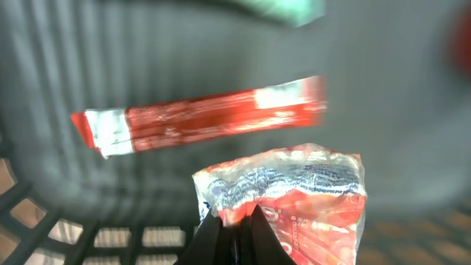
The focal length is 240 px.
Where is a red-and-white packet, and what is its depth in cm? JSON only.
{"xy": [135, 129], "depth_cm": 14.3}
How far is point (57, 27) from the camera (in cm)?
12.7
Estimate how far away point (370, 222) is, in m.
0.193
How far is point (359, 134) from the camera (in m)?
0.176
